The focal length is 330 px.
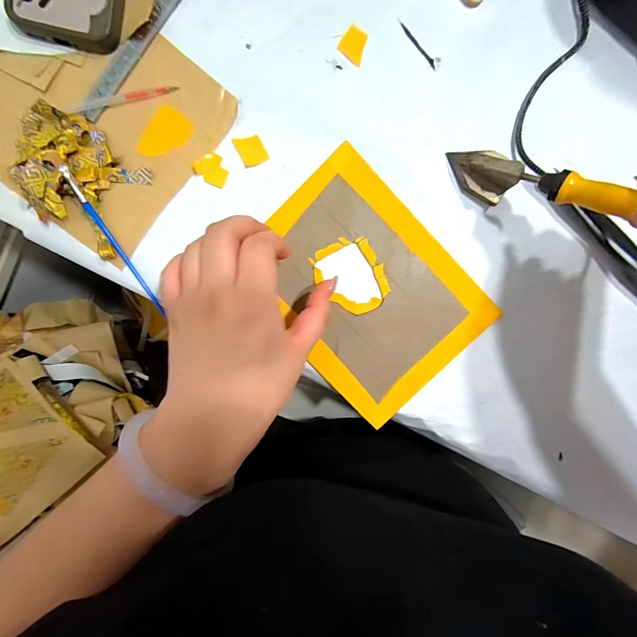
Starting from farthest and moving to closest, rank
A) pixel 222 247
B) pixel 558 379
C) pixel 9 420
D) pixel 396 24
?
pixel 9 420 → pixel 558 379 → pixel 396 24 → pixel 222 247

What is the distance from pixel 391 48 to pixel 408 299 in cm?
20.1

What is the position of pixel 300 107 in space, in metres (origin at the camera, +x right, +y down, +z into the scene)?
(-0.015, -0.170, 0.268)

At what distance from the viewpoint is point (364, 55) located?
26.5 centimetres

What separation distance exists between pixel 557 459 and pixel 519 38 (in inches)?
14.21

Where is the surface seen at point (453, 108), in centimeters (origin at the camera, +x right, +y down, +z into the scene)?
(11.1, -17.3, 27.4)

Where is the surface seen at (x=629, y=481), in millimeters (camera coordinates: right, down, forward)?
(287, 151, 307)

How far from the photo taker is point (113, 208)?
26.9 centimetres

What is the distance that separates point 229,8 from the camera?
0.848 feet

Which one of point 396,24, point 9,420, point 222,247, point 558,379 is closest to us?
point 222,247

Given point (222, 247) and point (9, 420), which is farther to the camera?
point (9, 420)

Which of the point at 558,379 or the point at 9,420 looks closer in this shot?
the point at 558,379

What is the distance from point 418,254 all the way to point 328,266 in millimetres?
76

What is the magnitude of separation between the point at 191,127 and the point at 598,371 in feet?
1.33

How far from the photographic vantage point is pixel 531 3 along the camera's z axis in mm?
265

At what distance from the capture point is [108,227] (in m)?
0.27

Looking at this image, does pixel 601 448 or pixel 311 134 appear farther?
pixel 601 448

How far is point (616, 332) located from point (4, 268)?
0.87 m

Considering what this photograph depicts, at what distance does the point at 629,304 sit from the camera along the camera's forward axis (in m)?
0.28

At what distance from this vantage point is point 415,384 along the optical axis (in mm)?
294

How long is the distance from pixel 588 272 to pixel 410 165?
17.8 cm

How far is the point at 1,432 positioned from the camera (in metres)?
0.57

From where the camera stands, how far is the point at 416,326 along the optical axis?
0.947 ft
